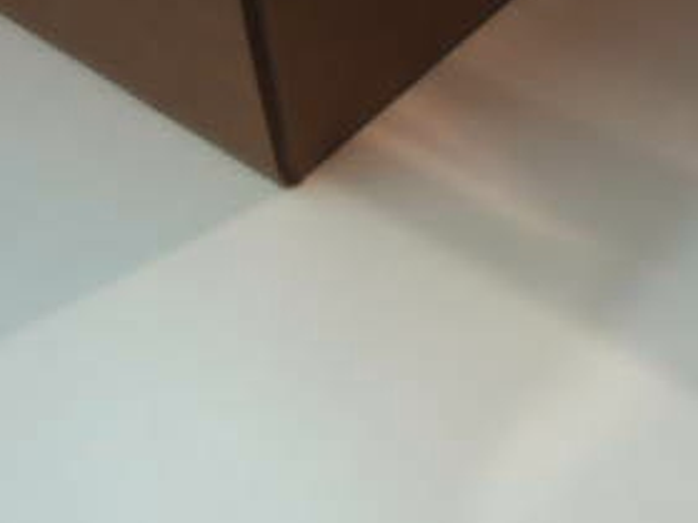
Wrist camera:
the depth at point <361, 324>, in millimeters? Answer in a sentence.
From the lens, point <361, 324> is about 138 mm away.
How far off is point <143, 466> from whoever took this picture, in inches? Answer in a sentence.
From the viewpoint of this photo, point <143, 466> is 5.0 in away.
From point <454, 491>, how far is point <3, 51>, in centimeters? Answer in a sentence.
The distance from point <454, 491> to point <3, 51> is 9.6 cm.
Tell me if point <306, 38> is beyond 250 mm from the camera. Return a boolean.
False
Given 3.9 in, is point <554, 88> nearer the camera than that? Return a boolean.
False
